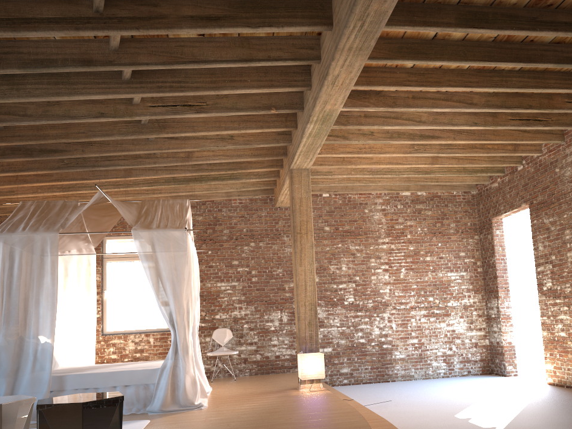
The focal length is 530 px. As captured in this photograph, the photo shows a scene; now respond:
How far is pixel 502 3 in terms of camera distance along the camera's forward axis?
4794mm

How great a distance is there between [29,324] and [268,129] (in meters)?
3.61

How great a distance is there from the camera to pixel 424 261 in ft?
34.2

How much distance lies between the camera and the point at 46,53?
16.1 feet

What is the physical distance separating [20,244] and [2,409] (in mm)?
3019

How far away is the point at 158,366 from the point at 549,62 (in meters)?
5.49

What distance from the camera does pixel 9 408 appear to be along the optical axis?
3664mm

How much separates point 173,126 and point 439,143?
4110 millimetres

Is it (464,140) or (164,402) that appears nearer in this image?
(164,402)

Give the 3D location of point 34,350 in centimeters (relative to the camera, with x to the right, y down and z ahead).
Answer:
(-280, 152, 602)

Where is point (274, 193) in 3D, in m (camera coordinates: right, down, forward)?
(-0.21, -0.38, 10.17)

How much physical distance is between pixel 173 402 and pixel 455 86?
4.73 metres

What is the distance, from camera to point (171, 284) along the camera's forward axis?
20.9ft

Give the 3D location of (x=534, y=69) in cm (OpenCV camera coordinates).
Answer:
(283, -164, 607)

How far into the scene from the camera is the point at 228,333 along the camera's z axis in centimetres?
959

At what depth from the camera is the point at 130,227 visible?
996cm

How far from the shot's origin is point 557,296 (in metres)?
8.04

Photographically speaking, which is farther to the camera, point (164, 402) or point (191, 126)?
point (191, 126)

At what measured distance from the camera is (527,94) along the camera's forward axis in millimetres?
6684

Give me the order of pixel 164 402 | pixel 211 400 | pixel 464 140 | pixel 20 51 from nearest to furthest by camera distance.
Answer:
pixel 20 51
pixel 164 402
pixel 211 400
pixel 464 140

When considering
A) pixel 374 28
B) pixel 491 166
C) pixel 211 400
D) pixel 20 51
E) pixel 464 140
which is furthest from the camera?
pixel 491 166

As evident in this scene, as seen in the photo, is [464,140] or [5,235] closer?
[5,235]

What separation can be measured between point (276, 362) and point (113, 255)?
3578mm
